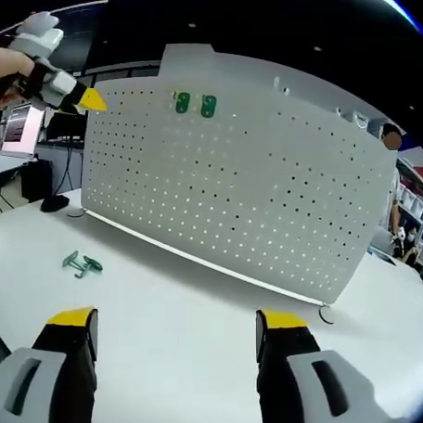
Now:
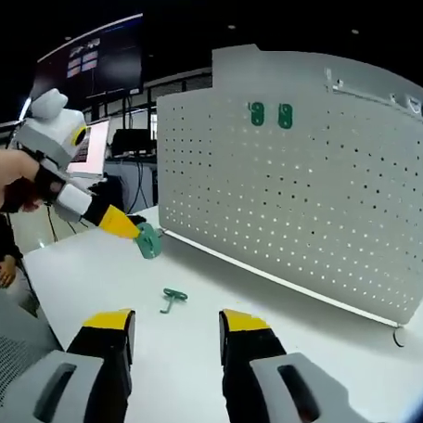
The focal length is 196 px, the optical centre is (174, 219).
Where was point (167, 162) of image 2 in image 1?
[93, 143]
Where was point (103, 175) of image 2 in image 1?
[34, 155]
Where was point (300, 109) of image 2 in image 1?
[225, 103]
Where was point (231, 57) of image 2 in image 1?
[184, 53]
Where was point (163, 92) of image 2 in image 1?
[106, 78]
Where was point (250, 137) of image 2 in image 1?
[174, 124]
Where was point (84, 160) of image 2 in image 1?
[18, 139]
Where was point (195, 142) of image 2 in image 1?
[121, 125]
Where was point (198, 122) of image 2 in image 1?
[126, 107]
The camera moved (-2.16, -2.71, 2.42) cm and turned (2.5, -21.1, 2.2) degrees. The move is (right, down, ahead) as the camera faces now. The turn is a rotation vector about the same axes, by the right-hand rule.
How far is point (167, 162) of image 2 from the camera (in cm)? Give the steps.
Match in image 1: (93, 143)
Lens distortion: too large to triangulate
Depth ≈ 48.4 cm
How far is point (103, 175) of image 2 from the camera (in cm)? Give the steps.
Match in image 1: (34, 155)
Lens distortion: too large to triangulate
Depth ≈ 70.4 cm
